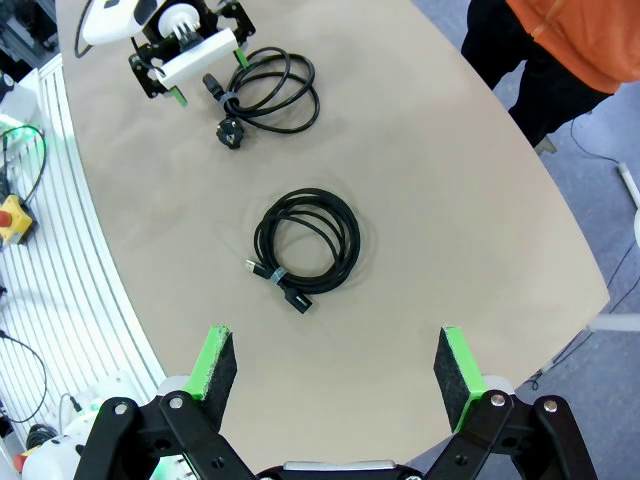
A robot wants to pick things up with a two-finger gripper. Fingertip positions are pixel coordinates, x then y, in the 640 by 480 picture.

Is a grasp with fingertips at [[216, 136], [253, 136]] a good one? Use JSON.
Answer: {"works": true}

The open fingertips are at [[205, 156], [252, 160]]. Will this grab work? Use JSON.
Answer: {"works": false, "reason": "slips"}

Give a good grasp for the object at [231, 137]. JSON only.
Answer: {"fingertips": [[216, 148], [251, 128]]}

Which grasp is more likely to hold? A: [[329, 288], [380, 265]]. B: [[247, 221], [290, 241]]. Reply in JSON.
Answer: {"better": "B", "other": "finger_hits_object"}

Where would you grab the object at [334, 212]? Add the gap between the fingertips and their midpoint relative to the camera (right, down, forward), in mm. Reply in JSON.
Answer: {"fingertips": [[311, 243], [362, 223]], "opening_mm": 68, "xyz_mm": [19, -17, 444]}

